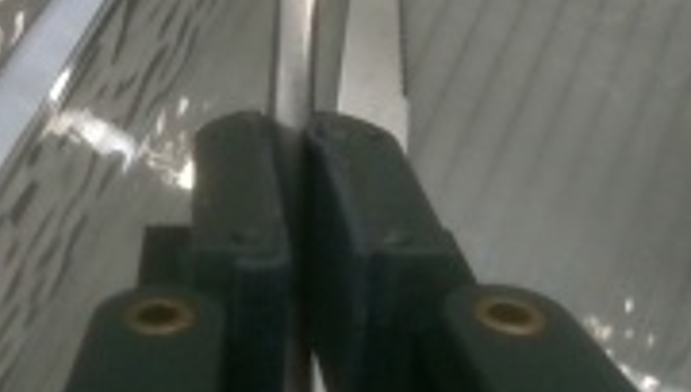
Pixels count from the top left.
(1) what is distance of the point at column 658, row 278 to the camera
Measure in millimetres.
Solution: ~241 millimetres
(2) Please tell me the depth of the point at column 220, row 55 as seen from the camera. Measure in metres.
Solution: ~0.240 metres
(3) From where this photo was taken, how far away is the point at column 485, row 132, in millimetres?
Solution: ~245 millimetres
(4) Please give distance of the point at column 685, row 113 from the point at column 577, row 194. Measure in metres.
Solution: ~0.041 metres
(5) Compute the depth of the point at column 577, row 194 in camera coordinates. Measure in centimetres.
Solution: ~24.4 centimetres
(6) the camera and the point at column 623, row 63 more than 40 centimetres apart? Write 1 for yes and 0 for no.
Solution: 0
